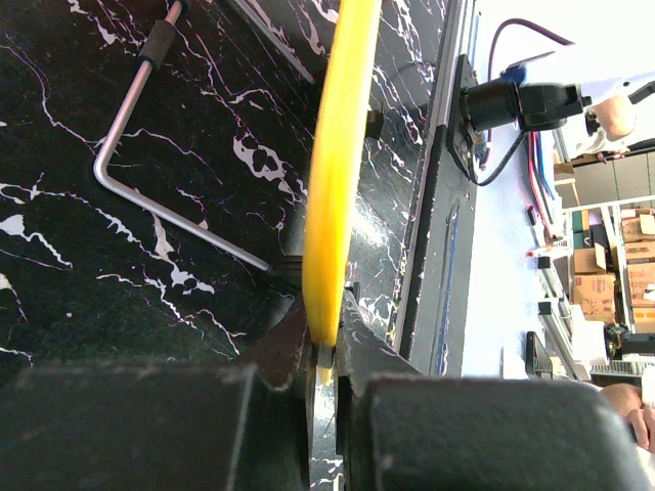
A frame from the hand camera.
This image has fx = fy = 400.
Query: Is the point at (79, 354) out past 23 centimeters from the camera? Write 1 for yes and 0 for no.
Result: 0
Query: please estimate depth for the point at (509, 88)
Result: 51.4 centimeters
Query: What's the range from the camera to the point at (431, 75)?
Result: 50.7 centimeters
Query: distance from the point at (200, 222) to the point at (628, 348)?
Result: 100.8 centimeters
